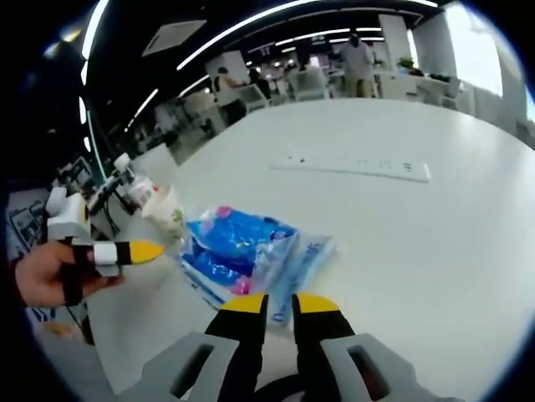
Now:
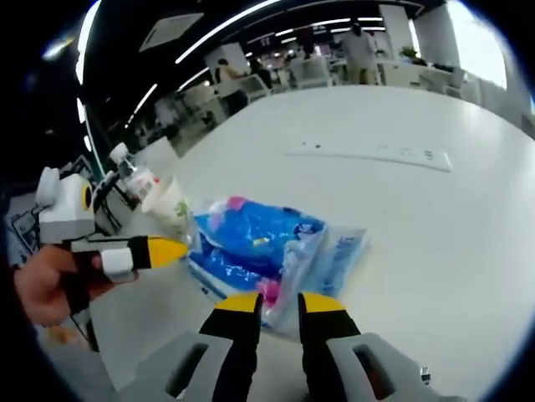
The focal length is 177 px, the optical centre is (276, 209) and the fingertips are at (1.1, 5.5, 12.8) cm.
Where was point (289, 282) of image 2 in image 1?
[260, 279]
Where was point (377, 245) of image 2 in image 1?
[343, 252]
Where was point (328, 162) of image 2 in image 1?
[309, 175]
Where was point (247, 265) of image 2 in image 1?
[228, 264]
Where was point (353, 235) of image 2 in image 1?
[320, 242]
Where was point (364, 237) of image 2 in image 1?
[329, 244]
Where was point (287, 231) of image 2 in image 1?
[264, 237]
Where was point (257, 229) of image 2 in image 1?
[239, 235]
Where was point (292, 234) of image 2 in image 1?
[268, 239]
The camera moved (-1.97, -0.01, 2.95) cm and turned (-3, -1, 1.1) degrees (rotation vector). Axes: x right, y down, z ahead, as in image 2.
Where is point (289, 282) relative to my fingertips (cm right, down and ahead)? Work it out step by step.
In image 1: (260, 279)
Lens distortion: small
With the camera's turn undone = (260, 279) rotated by (3, 1, -1.1) degrees = (265, 269)
Disparity in x = 265 − 289 = -24 px
Pixels from centre = 265 − 276 = -11 px
Depth = (focal length × move right − pixels from centre × move ahead) ÷ disparity = (177 × (-1.97) − (-11) × 2.95) ÷ (-24) = (-348.69 − (-32.45)) ÷ (-24) = -316.24 ÷ (-24) = 13.2 cm
Right of the camera ≈ 1.0 cm
Down from the camera ≈ 5.8 cm
From the fingertips = (right, down, depth) − fingertips = (1.0, 5.8, 13.2) − (1.1, 5.5, 12.8) = (-0.1, 0.3, 0.4) cm
Between the fingers? yes
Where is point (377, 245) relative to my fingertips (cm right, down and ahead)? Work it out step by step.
In image 1: (343, 252)
Lens distortion: too large to triangulate
Depth by eye ≈ 15.0 cm
Right of the camera ≈ 9.9 cm
Down from the camera ≈ 3.6 cm
From the fingertips = (right, down, depth) − fingertips = (9.9, 3.6, 15.0) − (1.1, 5.5, 12.8) = (8.8, -1.9, 2.2) cm
Between the fingers? no
